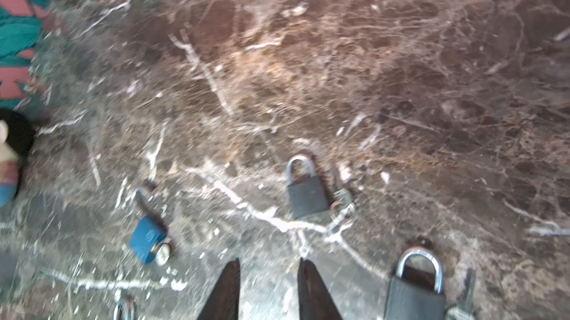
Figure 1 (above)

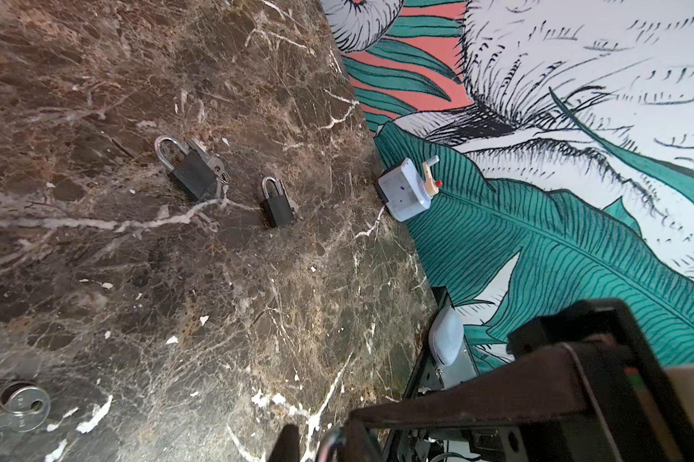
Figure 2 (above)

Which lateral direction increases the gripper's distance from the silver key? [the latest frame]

right

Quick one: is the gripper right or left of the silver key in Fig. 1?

left

